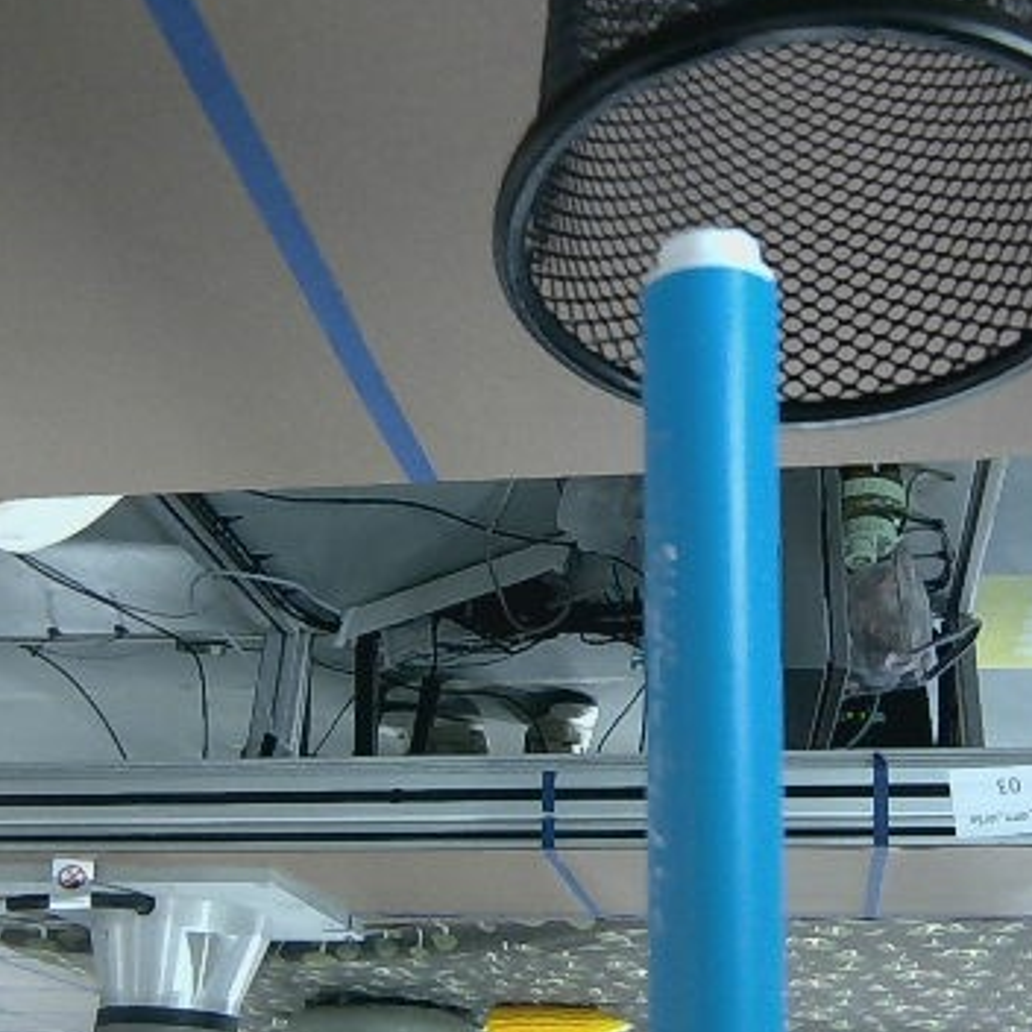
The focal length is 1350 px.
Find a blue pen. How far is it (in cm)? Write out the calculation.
Location: (713, 740)
Opposite edges: (649, 748), (781, 747)
Size in pixels = sqrt((781 - 649)^2 + (748 - 747)^2) = 132 px
Real size ≈ 1.4 cm
Depth = focal length * real size / size in pixels = 1350 * 1.4 / 132 = 14.3 cm
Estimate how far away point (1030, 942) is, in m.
1.28
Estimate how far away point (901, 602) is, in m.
2.06
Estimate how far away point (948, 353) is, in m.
0.22
